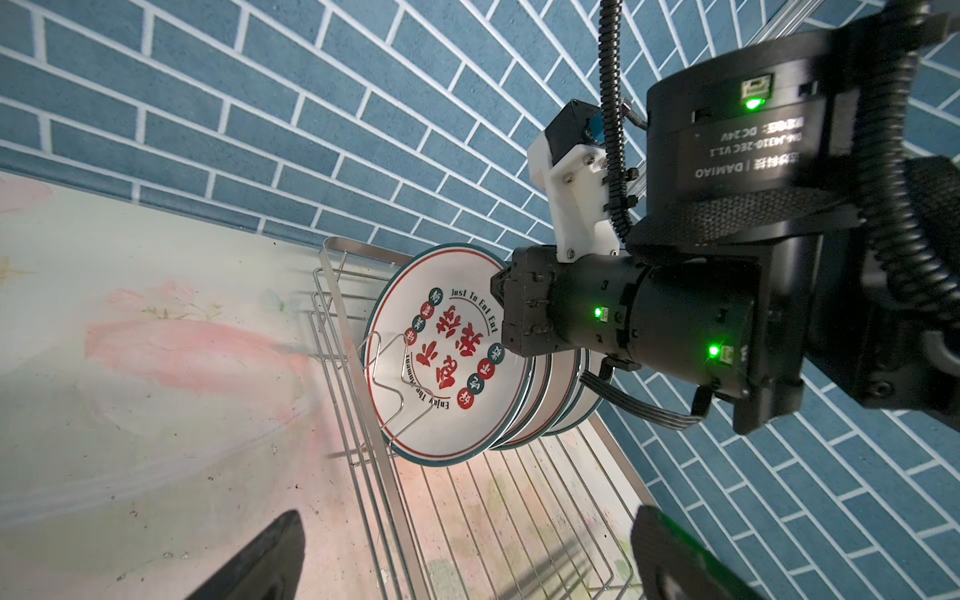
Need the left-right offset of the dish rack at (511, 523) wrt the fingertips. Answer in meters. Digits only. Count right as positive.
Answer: 0.055
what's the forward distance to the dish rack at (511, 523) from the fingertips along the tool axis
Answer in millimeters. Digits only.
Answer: 193
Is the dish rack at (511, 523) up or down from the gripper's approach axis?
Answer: down
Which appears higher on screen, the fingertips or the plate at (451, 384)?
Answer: the plate at (451, 384)
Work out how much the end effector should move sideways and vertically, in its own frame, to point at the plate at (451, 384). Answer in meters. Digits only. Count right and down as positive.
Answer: (-0.012, 0.111)
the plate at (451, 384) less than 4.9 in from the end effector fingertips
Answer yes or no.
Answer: no
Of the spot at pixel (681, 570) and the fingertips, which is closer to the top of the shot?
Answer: the fingertips
